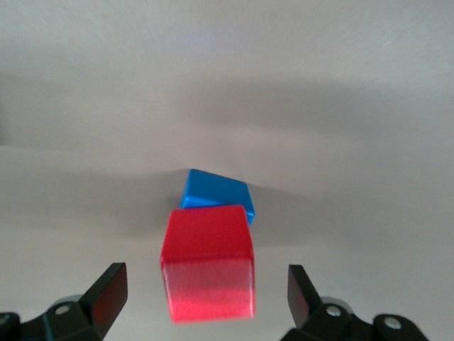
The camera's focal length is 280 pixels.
The fingertips would draw level with the blue block @ (214, 190) after a forward move of 4 centimetres.
Relative to the gripper's fingertips, the red block @ (208, 270) is positioned 0 centimetres to the left, 1 centimetre up and 2 centimetres back.
Depth aside, aligning with the blue block @ (214, 190) needs a move of 0 centimetres to the right and 4 centimetres up.
